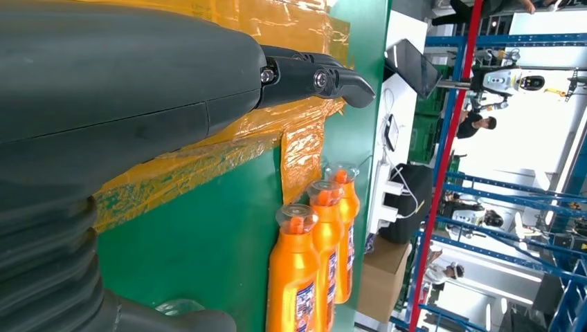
Q1. Find the distance between pixel (104,254) and the camera.
A1. Pixel (104,254) sits about 9.5 in away.

